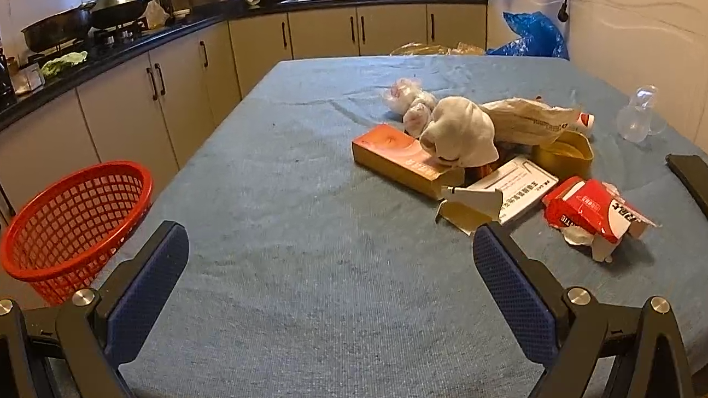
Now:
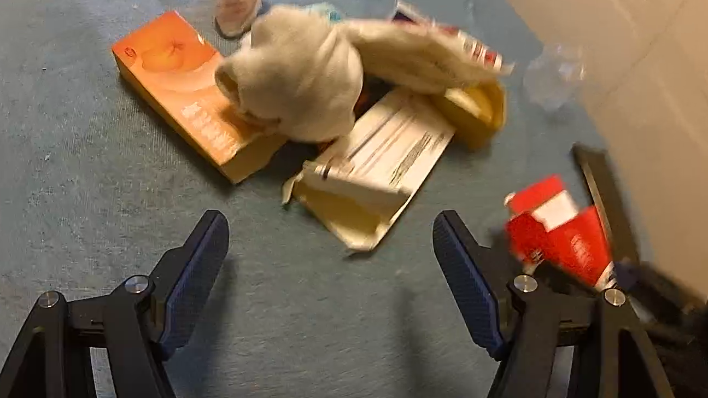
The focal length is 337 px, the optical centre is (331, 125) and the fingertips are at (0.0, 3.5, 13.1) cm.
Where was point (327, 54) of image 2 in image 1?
[470, 111]
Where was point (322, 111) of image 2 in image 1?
[476, 143]
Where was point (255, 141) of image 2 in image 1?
[448, 172]
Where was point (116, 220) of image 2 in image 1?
[372, 221]
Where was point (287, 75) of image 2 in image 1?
[454, 124]
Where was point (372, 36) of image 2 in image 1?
[492, 107]
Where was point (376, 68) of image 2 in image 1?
[502, 132]
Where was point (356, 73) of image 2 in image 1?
[488, 121]
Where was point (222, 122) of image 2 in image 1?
[427, 165]
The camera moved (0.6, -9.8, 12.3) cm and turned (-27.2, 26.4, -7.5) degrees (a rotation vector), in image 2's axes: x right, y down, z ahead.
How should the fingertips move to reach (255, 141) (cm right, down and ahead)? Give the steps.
Same point in image 1: (448, 172)
Lens distortion: small
With the camera's turn undone = (448, 172) rotated by (27.2, -26.4, 7.5) degrees = (291, 11)
Shift in y = 11 − 141 = -130 px
Pixels from centre = 11 − 125 = -114 px
Depth = (focal length × move down − pixels from centre × move ahead) / shift = (337 × (-9.8) − (-114) × 12.3) / (-130) = (-3302.6 − (-1402.2)) / (-130) = -1900.4 / (-130) = 14.6 cm
Right of the camera = (x − centre x) × depth / focal length = (255 − 331) × 14.6 / 337 = -3.3 cm
Down from the camera = (y − centre y) × depth / focal length = (141 − 125) × 14.6 / 337 = 0.7 cm
From the fingertips = (right, down, depth) − fingertips = (-3.3, 0.7, 14.6) − (0.0, 3.5, 13.1) = (-3.3, -2.8, 1.5) cm
Would the fingertips close on that exact spot? no
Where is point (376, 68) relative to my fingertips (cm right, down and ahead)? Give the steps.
Same point in image 1: (502, 132)
Lens distortion: too large to triangulate
Estimated depth ≈ 19.0 cm
Right of the camera = (x − centre x) × depth / focal length = (376 − 331) × 19.0 / 337 = 2.5 cm
Down from the camera = (y − centre y) × depth / focal length = (68 − 125) × 19.0 / 337 = -3.2 cm
From the fingertips = (right, down, depth) − fingertips = (2.5, -3.2, 19.0) − (0.0, 3.5, 13.1) = (2.5, -6.7, 5.9) cm
Would the fingertips close on that exact spot? no
